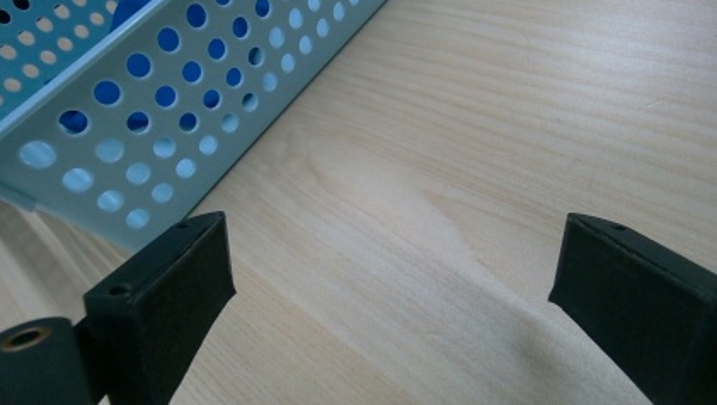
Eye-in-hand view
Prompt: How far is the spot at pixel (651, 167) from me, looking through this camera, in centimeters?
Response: 14.3

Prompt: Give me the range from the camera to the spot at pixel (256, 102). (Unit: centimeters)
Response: 18.7

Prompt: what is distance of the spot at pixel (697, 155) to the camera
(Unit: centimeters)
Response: 14.1

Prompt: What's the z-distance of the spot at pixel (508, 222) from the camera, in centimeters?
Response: 14.6

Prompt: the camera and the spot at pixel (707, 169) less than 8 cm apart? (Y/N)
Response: N

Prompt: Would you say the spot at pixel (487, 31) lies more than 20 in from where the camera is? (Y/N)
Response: N

